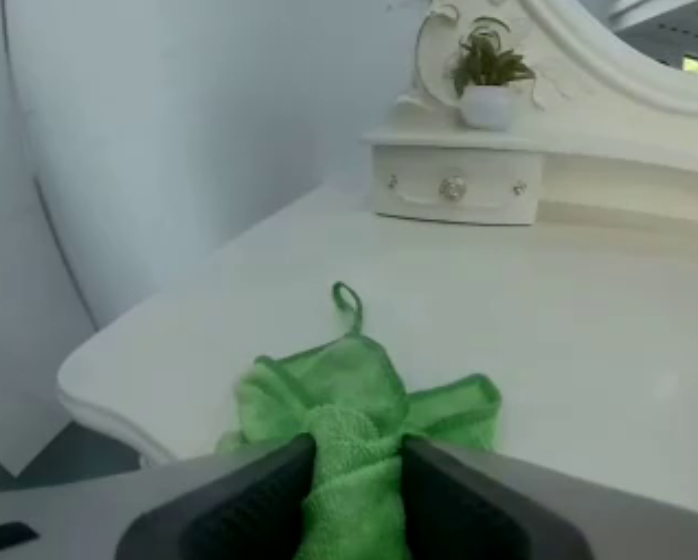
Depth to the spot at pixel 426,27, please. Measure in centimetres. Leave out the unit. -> 33.4
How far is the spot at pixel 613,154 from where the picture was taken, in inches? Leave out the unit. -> 9.5
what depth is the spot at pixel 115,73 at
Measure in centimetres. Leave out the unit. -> 54.9
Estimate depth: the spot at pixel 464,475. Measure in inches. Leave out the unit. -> 3.1
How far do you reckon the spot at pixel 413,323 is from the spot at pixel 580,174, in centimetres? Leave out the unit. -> 31.2
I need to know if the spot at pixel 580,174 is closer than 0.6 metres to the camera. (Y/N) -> Y
